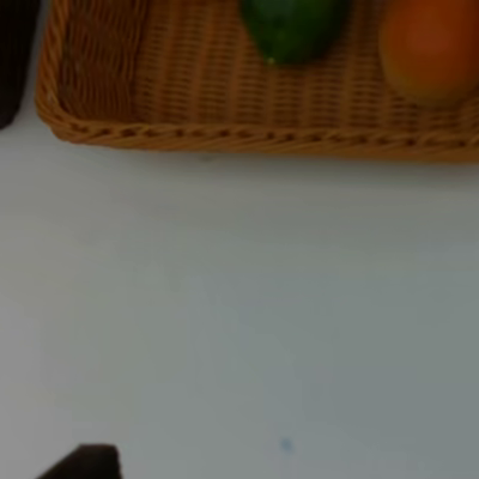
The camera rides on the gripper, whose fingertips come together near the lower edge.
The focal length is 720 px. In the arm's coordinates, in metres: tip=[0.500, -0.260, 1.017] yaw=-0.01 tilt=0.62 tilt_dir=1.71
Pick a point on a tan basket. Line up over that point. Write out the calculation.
Tan basket: at (293, 138)
Going straight down, the gripper lands at: (402, 460)
Gap right in the picture ≈ -0.052 m
Gap up in the picture ≈ 0.168 m
Picture right, in the arm's axes = (cos(yaw), sin(yaw)) = (cos(-0.01), sin(-0.01)) = (1.000, -0.010)
Picture up, in the arm's axes = (-sin(yaw), cos(yaw)) = (0.010, 1.000)
Move = gap right × picture right + gap up × picture up = -0.052 × (1.000, -0.010) + 0.168 × (0.010, 1.000) = (-0.050, 0.169) m
Goal = tip + move = (0.500, -0.260) + (-0.050, 0.169) = (0.450, -0.091) m
Distance to move = √((-0.050)² + 0.169²) = 0.176 m
Lined up before moving (within 0.02 m)? 0.176 ≥ 0.02, so no
